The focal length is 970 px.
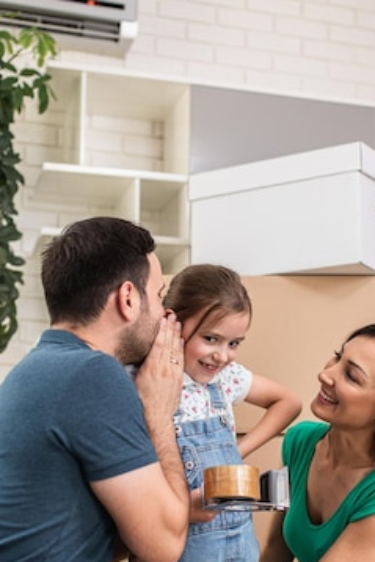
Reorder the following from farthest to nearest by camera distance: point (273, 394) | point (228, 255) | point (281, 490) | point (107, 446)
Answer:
1. point (228, 255)
2. point (273, 394)
3. point (281, 490)
4. point (107, 446)

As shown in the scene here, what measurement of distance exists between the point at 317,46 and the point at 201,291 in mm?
2248

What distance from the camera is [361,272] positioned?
2.52 m

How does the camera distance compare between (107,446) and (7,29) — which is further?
(7,29)

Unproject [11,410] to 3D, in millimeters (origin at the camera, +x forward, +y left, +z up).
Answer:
(1211, 219, -161)

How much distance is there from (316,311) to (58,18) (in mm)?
1668

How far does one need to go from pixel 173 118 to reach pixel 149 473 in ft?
8.41

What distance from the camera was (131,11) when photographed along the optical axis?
3.52 meters

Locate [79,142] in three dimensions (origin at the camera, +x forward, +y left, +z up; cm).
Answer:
(334, 37, 47)

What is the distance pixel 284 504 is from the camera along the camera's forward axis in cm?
144

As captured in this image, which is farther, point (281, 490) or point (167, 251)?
point (167, 251)

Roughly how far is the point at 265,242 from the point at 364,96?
1.61 metres

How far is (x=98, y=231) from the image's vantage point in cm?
139

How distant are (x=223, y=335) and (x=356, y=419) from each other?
1.38 ft

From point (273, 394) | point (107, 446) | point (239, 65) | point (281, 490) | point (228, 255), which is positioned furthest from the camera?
point (239, 65)

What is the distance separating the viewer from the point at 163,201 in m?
3.50

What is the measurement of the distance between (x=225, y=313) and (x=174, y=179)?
4.19ft

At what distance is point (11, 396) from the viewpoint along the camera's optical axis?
4.02ft

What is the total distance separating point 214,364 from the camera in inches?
78.4

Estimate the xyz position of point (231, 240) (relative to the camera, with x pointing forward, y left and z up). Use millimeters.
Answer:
(2722, -122, 111)

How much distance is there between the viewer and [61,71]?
10.9 feet

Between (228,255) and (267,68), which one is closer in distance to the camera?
(228,255)

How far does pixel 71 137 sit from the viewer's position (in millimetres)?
3529
